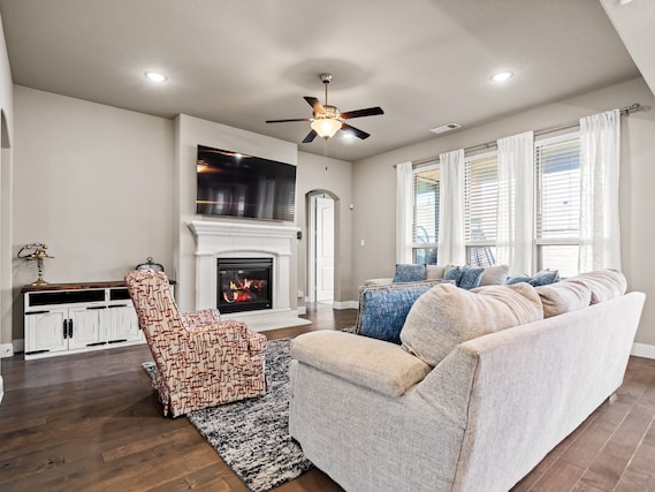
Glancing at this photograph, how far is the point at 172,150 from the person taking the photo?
201 inches

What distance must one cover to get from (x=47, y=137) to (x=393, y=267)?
17.0ft

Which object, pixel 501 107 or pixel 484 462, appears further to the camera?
pixel 501 107

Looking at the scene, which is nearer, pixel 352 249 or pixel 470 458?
pixel 470 458

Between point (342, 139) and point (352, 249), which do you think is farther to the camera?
point (352, 249)

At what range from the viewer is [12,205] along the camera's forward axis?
3.93m

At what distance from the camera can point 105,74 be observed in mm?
3827

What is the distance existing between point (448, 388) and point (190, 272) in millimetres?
4348

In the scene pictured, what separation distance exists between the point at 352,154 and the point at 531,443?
5.81m

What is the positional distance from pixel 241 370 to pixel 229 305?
276 cm

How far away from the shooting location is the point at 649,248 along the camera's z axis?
12.4 feet

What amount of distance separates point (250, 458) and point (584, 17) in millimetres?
3812

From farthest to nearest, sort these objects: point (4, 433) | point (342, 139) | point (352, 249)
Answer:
point (352, 249)
point (342, 139)
point (4, 433)

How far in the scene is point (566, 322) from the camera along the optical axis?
5.39 ft

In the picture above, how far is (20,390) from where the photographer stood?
297cm

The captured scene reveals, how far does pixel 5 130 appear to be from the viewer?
334 cm

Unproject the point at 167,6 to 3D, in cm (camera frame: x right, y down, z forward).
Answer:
(-118, -177, 276)

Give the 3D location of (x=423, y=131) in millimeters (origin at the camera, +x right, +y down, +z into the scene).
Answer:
(1434, -1709, 5578)

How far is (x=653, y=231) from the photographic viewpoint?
3770 mm

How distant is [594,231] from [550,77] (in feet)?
5.59

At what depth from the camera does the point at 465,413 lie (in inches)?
46.3

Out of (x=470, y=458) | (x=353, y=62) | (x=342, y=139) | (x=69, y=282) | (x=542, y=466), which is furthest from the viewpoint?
(x=342, y=139)

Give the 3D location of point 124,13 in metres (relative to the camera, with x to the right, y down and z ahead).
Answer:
(-1.54, -1.77, 2.86)
